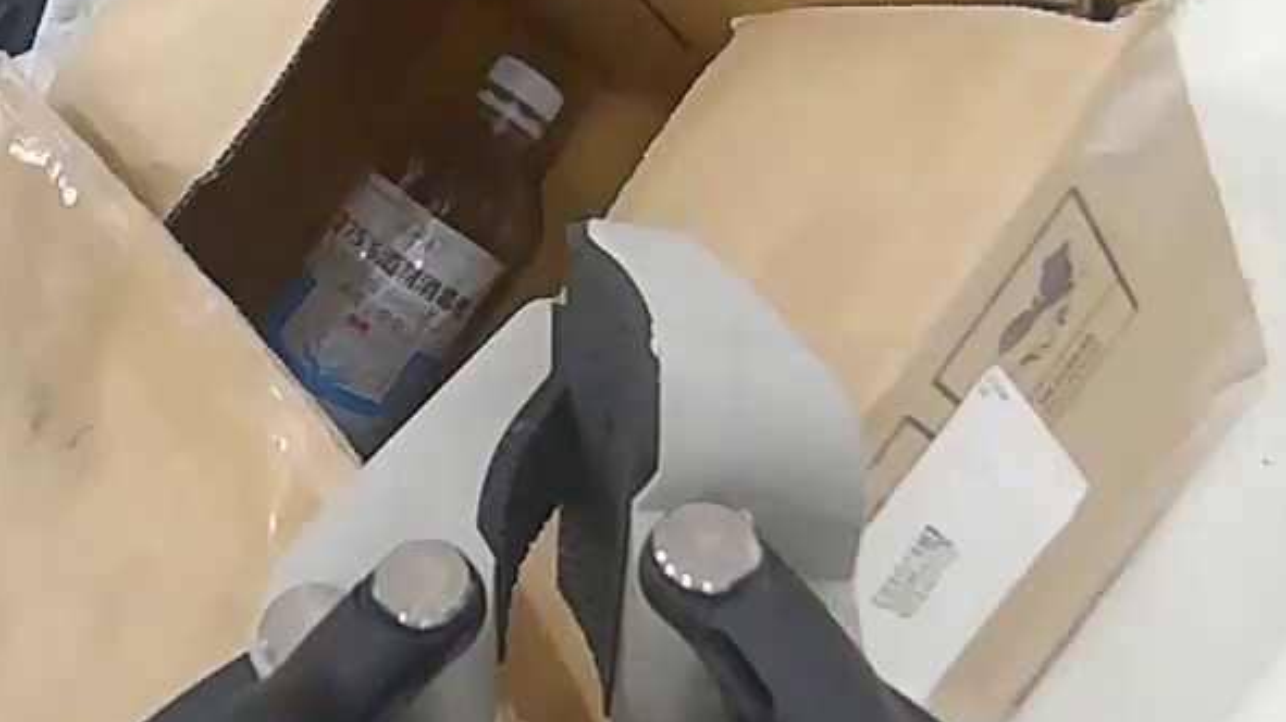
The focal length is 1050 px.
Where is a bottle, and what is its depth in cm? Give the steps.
Position in the image: (416, 249)
Opposite edges: (354, 189), (490, 291)
Size in the image = sqrt((490 - 354)^2 + (291 - 189)^2) = 170 px
Real size ≈ 6.0 cm
Distance = focal length * real size / size in the image = 1050 * 6.0 / 170 = 37.1 cm
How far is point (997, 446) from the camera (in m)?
0.177
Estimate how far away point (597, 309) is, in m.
0.112
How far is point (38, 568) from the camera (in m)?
0.237
